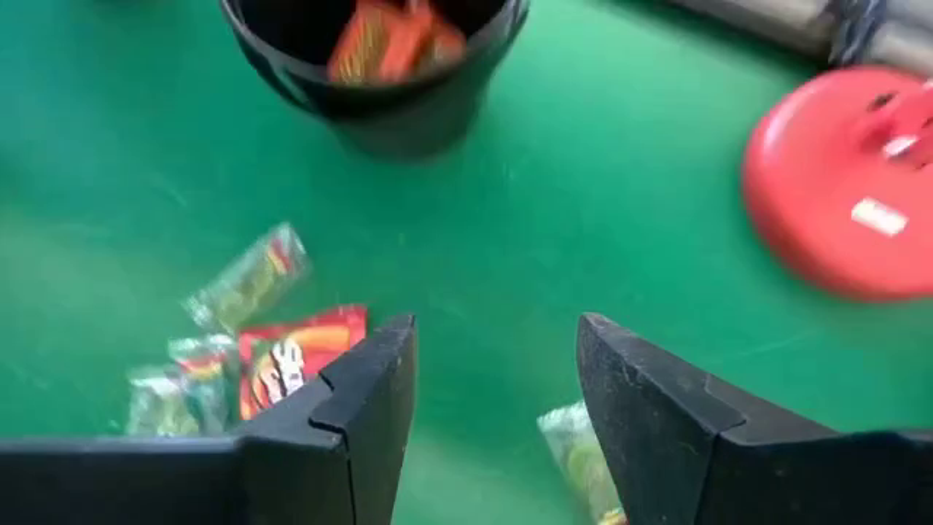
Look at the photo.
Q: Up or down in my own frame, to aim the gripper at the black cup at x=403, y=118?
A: up
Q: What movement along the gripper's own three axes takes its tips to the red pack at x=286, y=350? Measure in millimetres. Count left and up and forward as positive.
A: [114, -91, 142]
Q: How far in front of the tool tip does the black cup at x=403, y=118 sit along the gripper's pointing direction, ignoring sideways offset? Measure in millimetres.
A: 144
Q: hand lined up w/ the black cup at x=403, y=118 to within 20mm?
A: nope
